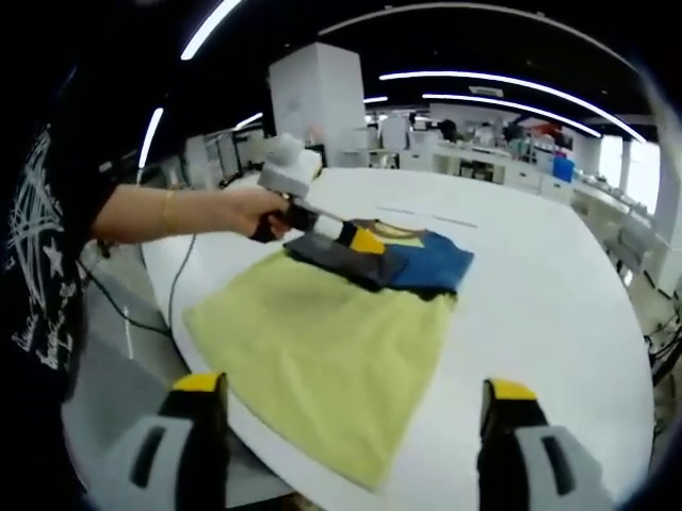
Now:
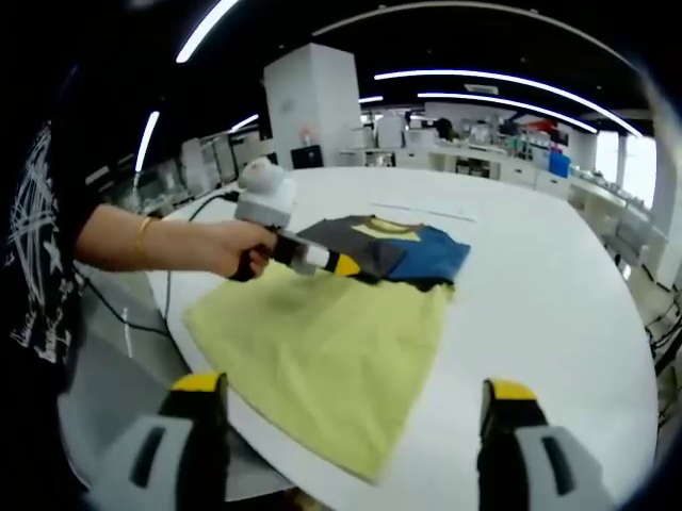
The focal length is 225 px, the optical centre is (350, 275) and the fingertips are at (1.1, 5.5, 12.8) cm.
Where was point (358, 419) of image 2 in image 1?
[359, 427]
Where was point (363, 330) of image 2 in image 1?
[365, 339]
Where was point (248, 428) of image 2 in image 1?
[249, 432]
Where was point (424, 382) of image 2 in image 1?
[425, 391]
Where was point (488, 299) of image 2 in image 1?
[490, 309]
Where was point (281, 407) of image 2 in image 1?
[282, 412]
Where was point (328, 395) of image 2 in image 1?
[330, 402]
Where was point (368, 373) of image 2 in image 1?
[369, 381]
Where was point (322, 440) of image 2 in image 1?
[323, 447]
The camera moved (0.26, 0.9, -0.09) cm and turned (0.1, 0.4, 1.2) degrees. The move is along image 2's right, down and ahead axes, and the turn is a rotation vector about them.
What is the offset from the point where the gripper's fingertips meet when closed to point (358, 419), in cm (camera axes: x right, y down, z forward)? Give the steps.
In image 1: (359, 427)
Lens distortion: too large to triangulate
Depth ≈ 16.9 cm
Right of the camera ≈ 0.7 cm
Down from the camera ≈ 12.8 cm
From the fingertips = (right, down, depth) − fingertips = (0.7, 12.8, 16.9) − (1.1, 5.5, 12.8) = (-0.4, 7.3, 4.1) cm
Between the fingers? no
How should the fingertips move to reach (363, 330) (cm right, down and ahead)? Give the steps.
In image 1: (365, 339)
Lens distortion: small
With the camera's turn undone = (365, 339) rotated by (-0.1, -0.4, -1.2) degrees = (365, 339)
Disparity in y = 339 − 330 = 9 px, too small to triangulate
Depth ≈ 25.1 cm
Right of the camera ≈ 1.5 cm
Down from the camera ≈ 6.3 cm
From the fingertips = (right, down, depth) − fingertips = (1.5, 6.3, 25.1) − (1.1, 5.5, 12.8) = (0.4, 0.8, 12.3) cm
Between the fingers? no
